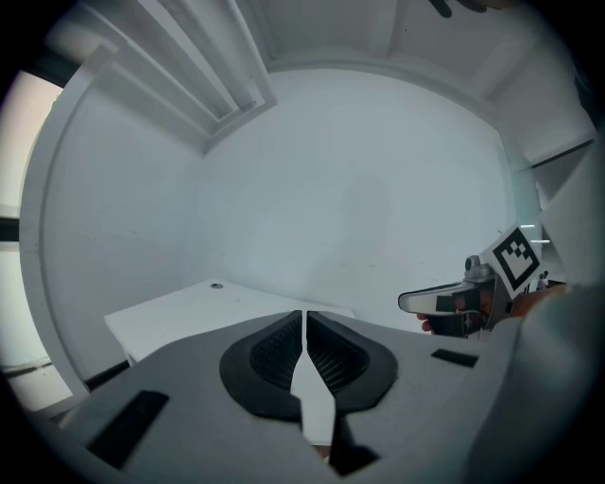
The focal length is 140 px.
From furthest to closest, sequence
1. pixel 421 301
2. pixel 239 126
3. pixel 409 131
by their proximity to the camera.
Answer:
1. pixel 239 126
2. pixel 409 131
3. pixel 421 301

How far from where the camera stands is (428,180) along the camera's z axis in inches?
24.77

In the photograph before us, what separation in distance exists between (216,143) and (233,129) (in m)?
0.166

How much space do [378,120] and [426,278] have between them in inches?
38.91

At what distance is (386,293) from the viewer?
67.5 centimetres

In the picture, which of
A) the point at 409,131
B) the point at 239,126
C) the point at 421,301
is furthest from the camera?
the point at 239,126

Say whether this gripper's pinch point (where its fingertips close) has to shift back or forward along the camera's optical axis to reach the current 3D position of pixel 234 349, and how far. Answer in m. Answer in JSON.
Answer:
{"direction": "back", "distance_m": 0.056}

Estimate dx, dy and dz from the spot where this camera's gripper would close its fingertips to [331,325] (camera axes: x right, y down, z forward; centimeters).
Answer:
(0.9, 0.0, -2.8)

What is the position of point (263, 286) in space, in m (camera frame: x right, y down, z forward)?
(-0.233, 0.263, 0.785)

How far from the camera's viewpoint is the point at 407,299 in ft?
0.530

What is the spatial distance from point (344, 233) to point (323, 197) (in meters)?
0.223

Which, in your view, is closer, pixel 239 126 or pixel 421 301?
pixel 421 301

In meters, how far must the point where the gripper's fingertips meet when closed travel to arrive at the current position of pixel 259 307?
0.551

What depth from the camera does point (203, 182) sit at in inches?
34.35

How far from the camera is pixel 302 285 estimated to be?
748 mm

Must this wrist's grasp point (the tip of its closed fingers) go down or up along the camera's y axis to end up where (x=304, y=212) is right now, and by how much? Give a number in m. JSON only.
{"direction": "up", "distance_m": 0.210}

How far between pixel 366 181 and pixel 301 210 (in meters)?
0.384

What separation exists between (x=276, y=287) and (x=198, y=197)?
2.787ft

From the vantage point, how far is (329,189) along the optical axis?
727 millimetres

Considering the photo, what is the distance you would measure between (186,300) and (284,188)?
2.345ft

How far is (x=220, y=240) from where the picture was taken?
0.837 meters

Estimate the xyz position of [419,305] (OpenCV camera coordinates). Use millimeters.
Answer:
(151, 85, 148)

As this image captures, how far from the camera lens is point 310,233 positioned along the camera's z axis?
2.440 ft

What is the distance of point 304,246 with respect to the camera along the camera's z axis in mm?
749

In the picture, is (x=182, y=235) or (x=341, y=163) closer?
(x=341, y=163)

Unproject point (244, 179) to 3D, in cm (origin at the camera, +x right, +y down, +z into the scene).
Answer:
(-37.1, -39.0, 81.2)

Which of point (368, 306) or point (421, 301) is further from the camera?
point (368, 306)
